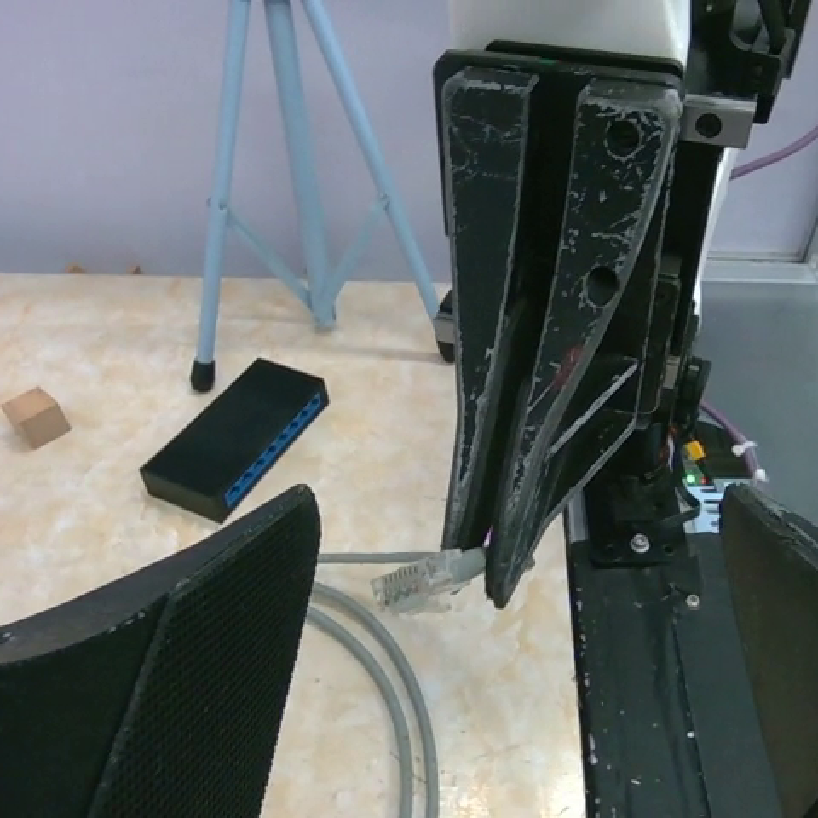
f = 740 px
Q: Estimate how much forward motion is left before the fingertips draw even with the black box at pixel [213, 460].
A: Approximately 23.4 cm
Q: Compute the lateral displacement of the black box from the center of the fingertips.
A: Left: 22.3 cm
